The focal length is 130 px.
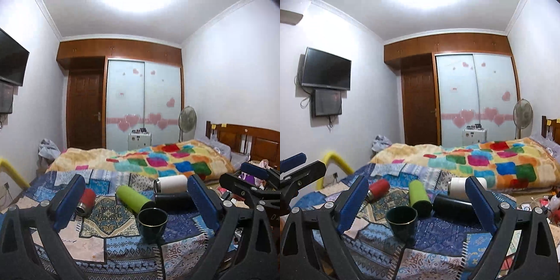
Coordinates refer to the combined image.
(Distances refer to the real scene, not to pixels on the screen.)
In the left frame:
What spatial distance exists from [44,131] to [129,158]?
168.2cm

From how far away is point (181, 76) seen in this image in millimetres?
2437

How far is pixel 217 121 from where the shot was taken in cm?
162.3

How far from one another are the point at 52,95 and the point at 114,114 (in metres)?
1.29

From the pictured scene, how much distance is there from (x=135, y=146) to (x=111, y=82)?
1220 mm

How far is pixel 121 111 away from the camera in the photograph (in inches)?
91.86

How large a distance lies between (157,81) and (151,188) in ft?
7.08

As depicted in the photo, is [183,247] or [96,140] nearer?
[183,247]

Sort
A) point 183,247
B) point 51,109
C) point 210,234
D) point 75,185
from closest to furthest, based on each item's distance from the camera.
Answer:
1. point 75,185
2. point 183,247
3. point 210,234
4. point 51,109

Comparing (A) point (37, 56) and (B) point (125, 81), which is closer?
(A) point (37, 56)

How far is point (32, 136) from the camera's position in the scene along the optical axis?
138.3 centimetres

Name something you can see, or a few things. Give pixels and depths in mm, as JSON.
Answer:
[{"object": "colourful blanket", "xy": [158, 161], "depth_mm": 1046}, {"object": "green bottle", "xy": [133, 199], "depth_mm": 415}, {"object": "black bottle", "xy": [172, 200], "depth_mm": 407}, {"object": "white bottle", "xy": [171, 184], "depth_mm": 500}, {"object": "patterned quilt", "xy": [102, 248], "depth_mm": 235}, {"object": "dark green cup", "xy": [152, 223], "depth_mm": 303}]

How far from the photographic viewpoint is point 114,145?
238.5cm

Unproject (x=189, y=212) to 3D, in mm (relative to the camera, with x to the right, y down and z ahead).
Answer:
(179, 257, 400)

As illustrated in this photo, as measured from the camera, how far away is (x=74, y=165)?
829 millimetres

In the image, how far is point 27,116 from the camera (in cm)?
122.7

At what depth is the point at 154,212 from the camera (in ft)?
1.00

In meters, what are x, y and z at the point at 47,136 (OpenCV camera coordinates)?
(-1.580, -0.047, 1.861)
